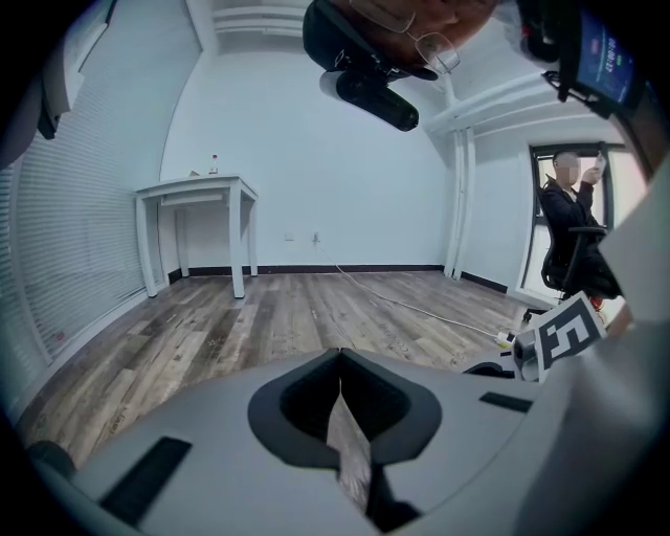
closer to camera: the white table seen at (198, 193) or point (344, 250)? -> the white table seen at (198, 193)
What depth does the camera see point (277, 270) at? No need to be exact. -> around 1.5 m
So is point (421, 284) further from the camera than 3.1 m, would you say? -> no
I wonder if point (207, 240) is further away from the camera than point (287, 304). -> yes
